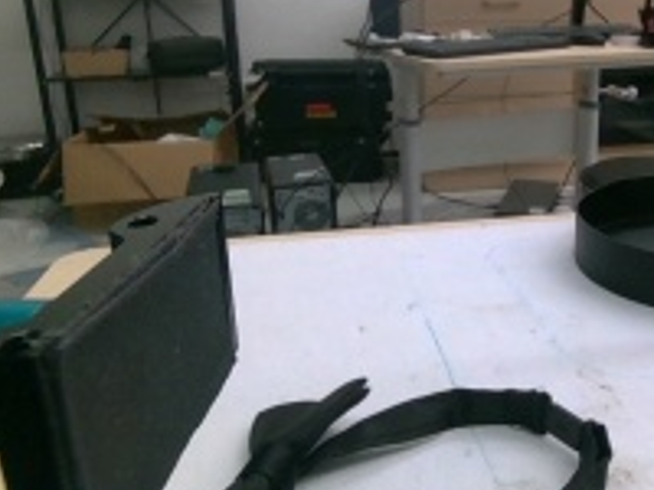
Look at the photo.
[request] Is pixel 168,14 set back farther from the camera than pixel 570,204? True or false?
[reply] True.
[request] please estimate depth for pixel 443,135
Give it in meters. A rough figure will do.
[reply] 1.9
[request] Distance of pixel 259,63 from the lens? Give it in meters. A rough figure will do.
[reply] 2.8
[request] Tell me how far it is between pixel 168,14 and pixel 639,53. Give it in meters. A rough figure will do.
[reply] 2.1
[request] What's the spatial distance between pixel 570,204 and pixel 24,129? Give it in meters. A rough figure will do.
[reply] 2.2
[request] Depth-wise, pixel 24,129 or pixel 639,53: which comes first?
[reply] pixel 639,53
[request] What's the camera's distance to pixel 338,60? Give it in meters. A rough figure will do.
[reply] 2.8
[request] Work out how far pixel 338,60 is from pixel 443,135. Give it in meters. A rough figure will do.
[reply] 1.0
